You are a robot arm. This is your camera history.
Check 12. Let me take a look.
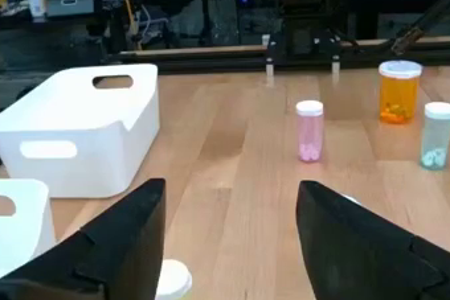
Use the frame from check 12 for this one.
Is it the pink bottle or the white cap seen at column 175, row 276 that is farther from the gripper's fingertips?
the pink bottle
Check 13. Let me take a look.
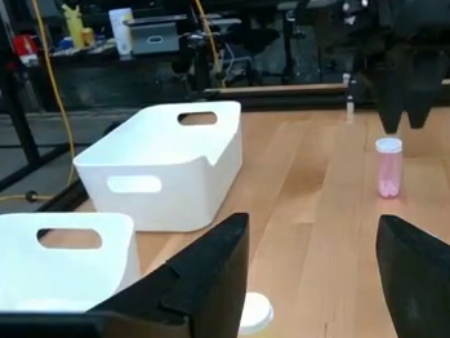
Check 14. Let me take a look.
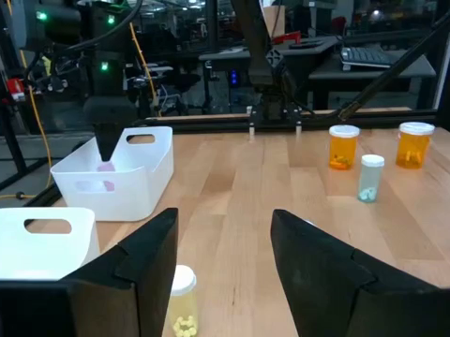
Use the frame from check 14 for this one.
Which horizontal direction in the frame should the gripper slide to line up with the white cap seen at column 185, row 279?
left
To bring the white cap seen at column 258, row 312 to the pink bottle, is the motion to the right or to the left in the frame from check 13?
right
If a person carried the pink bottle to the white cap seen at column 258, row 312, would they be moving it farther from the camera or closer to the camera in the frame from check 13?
closer
